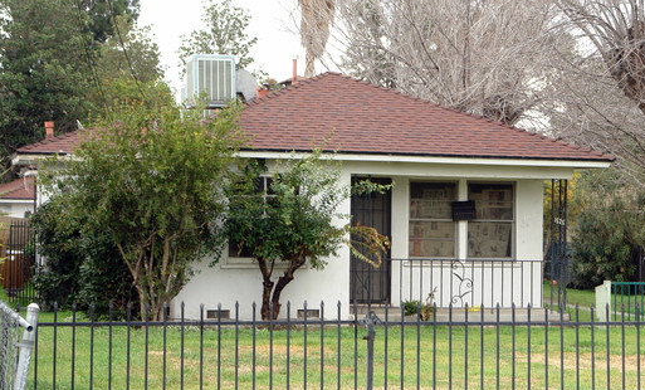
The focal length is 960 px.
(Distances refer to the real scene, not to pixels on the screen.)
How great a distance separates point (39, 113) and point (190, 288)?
30.6m

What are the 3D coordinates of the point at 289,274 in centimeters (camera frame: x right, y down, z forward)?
(-53, 130, 1573)

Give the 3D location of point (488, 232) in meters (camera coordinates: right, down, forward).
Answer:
(3.04, 0.68, 17.60)

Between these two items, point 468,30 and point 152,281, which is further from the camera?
point 468,30

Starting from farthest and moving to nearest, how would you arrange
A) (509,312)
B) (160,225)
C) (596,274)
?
1. (596,274)
2. (509,312)
3. (160,225)

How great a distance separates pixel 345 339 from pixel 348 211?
2.39 meters

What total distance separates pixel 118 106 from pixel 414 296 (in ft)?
20.3

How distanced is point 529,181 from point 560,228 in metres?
1.15

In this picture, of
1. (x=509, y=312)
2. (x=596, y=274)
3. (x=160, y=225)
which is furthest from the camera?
(x=596, y=274)

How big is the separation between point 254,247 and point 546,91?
34.5ft

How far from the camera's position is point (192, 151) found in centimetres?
1424

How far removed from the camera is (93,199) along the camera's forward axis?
1480 centimetres

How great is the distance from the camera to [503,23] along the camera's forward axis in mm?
28279

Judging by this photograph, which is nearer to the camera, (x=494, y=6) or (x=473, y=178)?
(x=473, y=178)

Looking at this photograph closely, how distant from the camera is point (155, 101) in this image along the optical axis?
1545 cm

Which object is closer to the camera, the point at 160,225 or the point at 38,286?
the point at 160,225

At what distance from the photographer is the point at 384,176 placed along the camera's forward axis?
1719cm

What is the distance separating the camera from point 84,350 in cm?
1341

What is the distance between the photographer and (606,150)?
2129 cm

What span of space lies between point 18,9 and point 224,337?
33722 mm

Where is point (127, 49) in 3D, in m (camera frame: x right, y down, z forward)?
(-11.18, -8.33, 55.46)

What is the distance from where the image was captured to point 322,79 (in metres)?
20.0

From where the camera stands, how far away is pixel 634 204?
2671 centimetres
